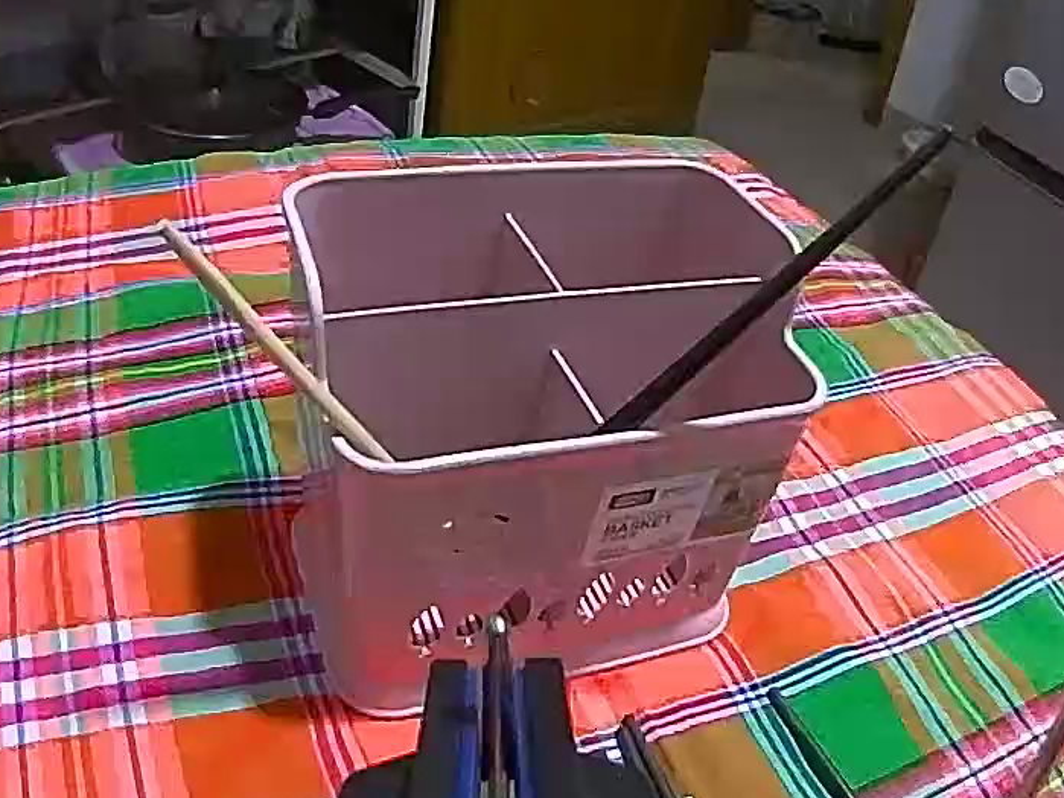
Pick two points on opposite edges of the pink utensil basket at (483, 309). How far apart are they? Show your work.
Actual span ≈ 16.4 cm
Edges: (545, 164), (566, 663)
Span in the image = √((566 - 545)² + (663 - 164)²) = 499 px
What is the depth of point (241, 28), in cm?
153.0
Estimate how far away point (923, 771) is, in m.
0.29
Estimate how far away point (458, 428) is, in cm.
27.8
